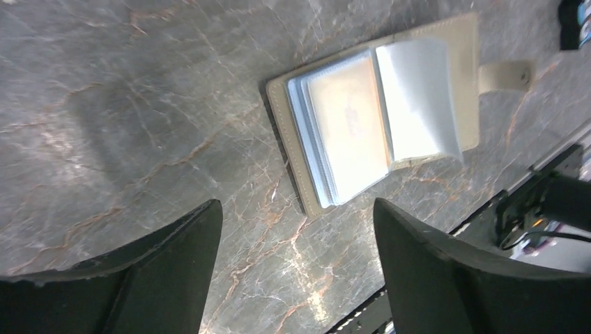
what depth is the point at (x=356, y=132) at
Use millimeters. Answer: 211
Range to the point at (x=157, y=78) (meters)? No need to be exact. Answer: 0.15
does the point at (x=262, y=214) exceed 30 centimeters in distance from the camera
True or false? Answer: false
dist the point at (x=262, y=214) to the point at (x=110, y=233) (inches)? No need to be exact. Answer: 3
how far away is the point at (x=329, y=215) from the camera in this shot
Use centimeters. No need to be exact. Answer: 24
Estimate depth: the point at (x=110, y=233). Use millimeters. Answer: 162
